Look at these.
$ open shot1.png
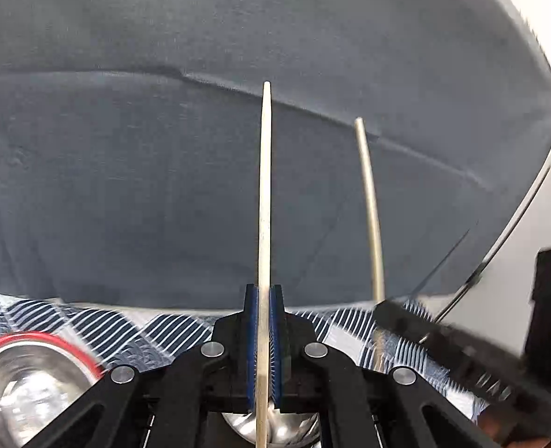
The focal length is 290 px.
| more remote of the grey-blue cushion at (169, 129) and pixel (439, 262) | Pixel (439, 262) |
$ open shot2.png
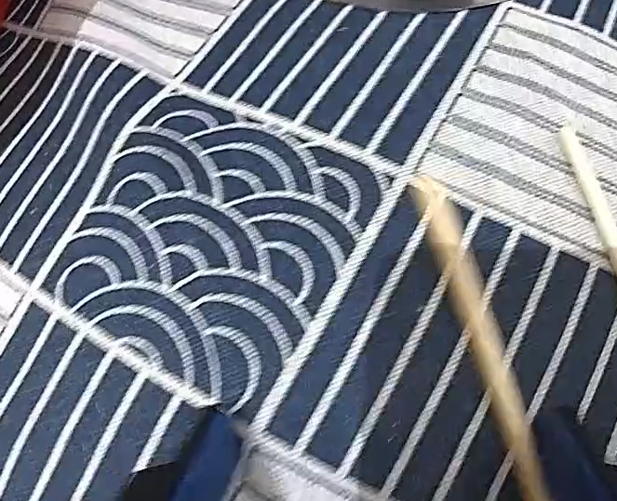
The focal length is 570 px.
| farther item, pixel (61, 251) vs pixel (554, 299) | Pixel (61, 251) |
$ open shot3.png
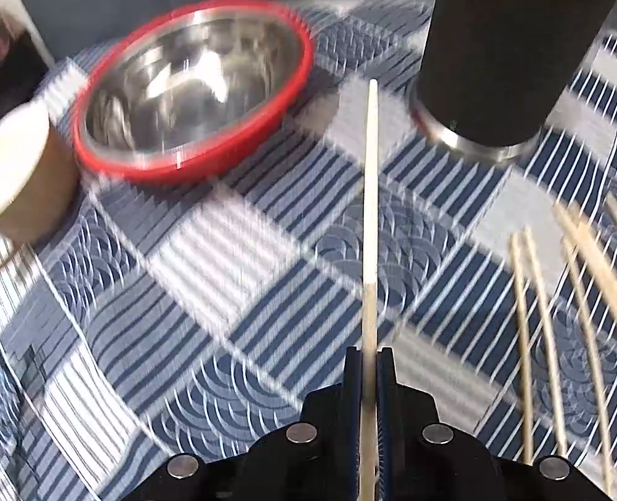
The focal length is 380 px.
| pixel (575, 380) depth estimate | 187 millimeters |
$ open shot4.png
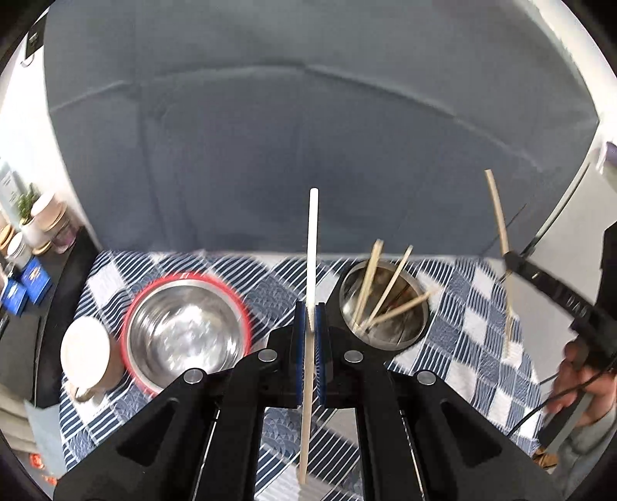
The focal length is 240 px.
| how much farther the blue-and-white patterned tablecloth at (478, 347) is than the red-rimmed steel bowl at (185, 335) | 81 millimeters |
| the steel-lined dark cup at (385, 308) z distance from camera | 267 millimeters |
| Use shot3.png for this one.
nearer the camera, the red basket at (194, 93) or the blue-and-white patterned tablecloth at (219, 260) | The blue-and-white patterned tablecloth |
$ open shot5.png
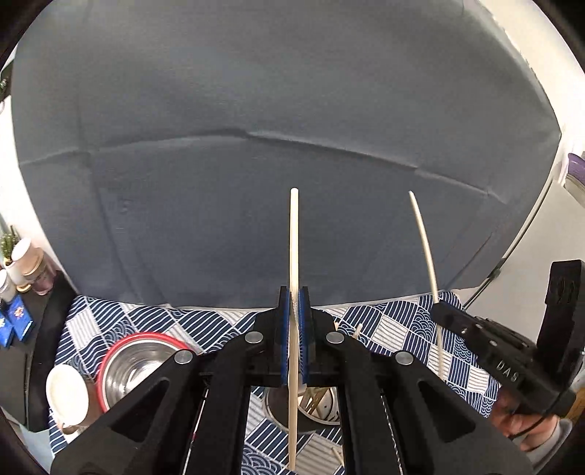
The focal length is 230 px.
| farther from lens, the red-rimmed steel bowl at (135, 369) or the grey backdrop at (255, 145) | The red-rimmed steel bowl |
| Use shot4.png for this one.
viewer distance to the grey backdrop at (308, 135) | 262 millimeters |
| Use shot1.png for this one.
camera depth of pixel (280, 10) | 183 millimeters |
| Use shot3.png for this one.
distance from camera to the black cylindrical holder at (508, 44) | 166 millimeters |
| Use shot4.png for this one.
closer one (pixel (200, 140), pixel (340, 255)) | Pixel (200, 140) |
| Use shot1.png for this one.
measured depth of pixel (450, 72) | 260 millimeters |
